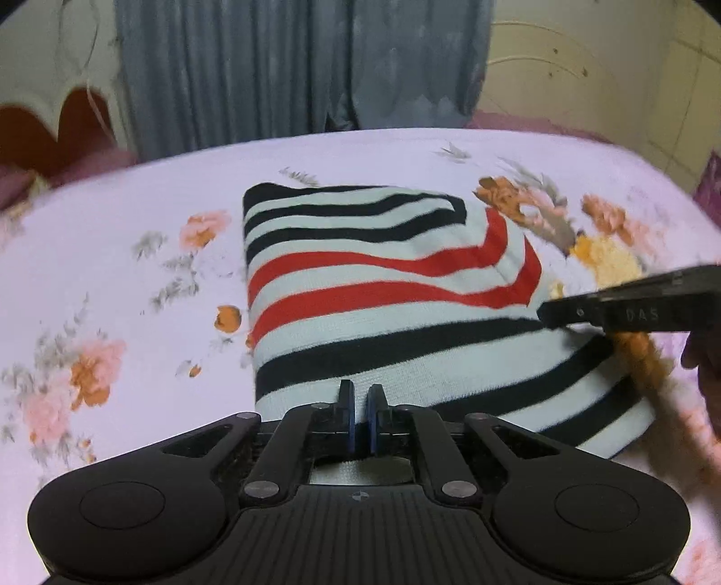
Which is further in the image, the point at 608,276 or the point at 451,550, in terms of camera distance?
the point at 608,276

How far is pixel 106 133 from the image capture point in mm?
1052

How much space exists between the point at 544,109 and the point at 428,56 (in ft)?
2.54

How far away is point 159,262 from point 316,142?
282 millimetres

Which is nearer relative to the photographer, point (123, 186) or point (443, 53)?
point (123, 186)

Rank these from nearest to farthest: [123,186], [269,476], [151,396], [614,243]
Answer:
[269,476], [151,396], [614,243], [123,186]

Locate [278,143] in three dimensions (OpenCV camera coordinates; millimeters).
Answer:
(-117, -241, 435)

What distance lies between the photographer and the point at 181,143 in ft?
3.95

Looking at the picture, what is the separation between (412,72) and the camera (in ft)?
3.85

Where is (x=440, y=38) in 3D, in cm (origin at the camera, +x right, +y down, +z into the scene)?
(35.0, -117.6, 106.9)

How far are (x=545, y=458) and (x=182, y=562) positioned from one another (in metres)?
0.08

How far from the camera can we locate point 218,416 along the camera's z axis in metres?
0.19

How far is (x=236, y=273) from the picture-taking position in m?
0.27

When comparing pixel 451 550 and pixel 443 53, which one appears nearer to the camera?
pixel 451 550

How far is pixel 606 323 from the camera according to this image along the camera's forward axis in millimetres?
171

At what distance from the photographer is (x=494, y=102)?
1.36m

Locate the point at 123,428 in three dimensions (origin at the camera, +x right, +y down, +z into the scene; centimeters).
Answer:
(-15.0, 7.5, 16.6)

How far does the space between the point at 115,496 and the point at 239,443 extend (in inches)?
1.48

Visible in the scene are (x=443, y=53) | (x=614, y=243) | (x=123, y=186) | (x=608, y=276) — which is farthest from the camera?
(x=443, y=53)

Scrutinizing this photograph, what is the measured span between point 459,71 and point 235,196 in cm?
141.3

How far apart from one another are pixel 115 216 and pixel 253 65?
1165 mm

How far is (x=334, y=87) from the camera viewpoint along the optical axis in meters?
1.20

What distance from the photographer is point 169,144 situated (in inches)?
46.77
